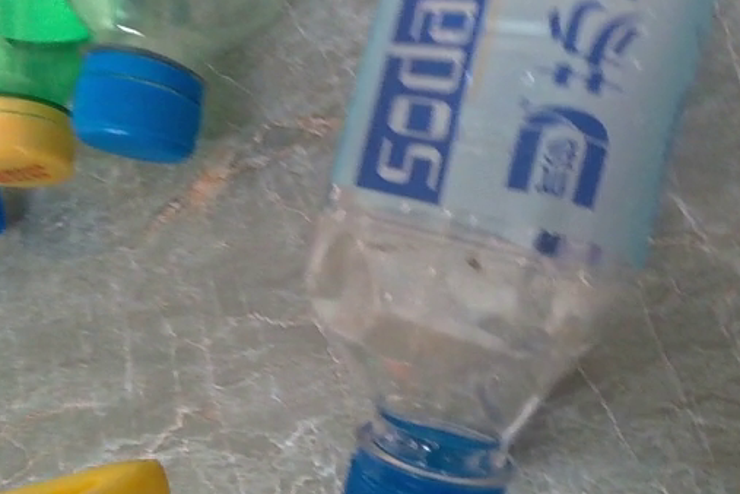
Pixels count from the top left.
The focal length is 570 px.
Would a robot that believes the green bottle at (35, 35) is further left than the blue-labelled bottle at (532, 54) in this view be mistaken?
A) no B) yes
A

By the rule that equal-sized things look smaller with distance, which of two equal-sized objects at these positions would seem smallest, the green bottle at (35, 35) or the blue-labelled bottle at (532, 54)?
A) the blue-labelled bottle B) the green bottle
B

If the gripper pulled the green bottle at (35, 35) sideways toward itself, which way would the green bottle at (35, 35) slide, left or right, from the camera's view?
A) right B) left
A

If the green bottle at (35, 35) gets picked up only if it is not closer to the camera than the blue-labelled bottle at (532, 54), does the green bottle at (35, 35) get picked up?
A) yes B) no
A

